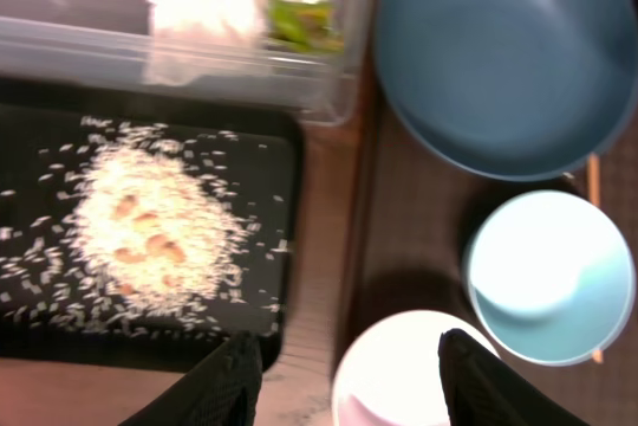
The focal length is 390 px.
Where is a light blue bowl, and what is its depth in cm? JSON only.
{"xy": [549, 270], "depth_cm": 30.1}
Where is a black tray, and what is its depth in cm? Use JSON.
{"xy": [27, 123], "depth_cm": 30.0}
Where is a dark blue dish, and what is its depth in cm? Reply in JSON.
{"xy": [510, 75], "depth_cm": 32.6}
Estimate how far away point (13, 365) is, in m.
0.285
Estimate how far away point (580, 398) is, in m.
0.308
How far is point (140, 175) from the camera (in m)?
0.301
